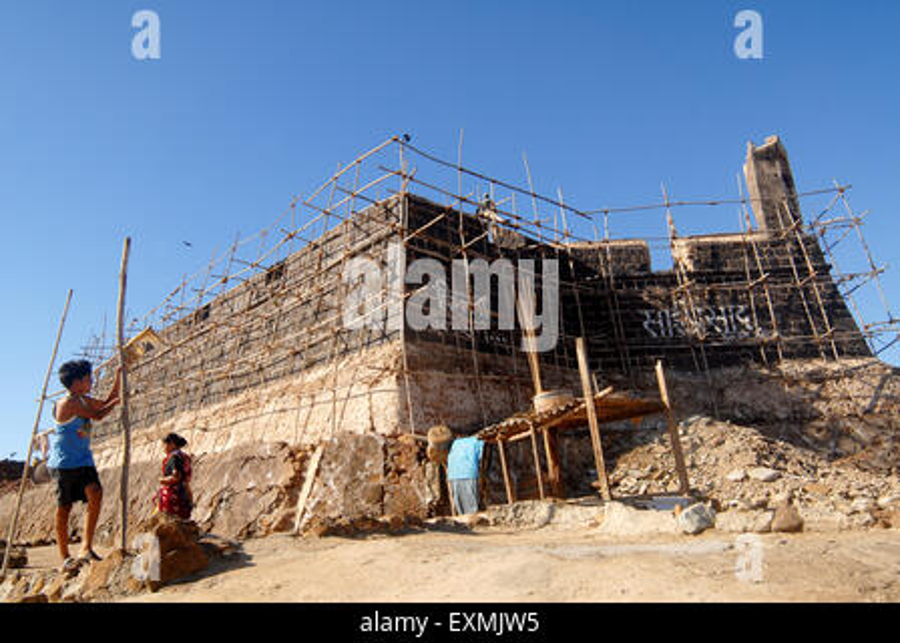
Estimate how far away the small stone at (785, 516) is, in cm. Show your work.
Endpoints: (771, 521), (803, 520)
Physical span ~ 32.4 cm
Span in pixels = sqrt((803 - 771)**2 + (521 - 520)**2) = 32 px
Focal length ~ 580 px
Depth = focal length * physical span / span in pixels = 580 * 32.4 / 32 = 587.2 cm
